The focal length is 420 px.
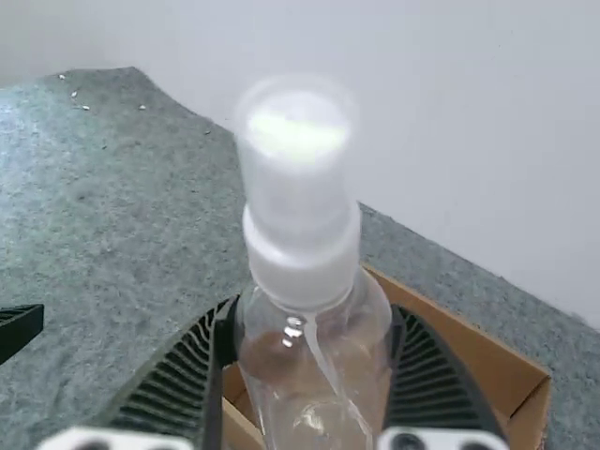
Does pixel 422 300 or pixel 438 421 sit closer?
pixel 438 421

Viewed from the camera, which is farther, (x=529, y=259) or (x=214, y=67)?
(x=214, y=67)

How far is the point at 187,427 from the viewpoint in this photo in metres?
0.083

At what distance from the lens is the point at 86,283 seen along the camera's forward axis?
0.325 metres

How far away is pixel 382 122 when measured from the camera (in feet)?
1.497

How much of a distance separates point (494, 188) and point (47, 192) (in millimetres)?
431

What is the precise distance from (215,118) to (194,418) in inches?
20.60

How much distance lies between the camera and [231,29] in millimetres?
496

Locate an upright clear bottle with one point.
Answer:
[305, 376]

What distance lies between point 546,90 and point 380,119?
15.7cm

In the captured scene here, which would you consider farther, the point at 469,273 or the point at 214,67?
the point at 214,67

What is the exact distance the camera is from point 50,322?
0.293 metres

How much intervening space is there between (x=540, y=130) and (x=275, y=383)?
361mm

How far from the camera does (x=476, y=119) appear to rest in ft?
1.314

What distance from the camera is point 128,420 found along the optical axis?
0.267 ft

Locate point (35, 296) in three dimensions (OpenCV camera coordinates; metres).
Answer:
(-0.198, 0.051, 0.307)

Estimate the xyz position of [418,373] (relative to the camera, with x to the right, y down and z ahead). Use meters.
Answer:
(0.025, 0.034, 0.096)

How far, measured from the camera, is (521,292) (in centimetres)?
41.6
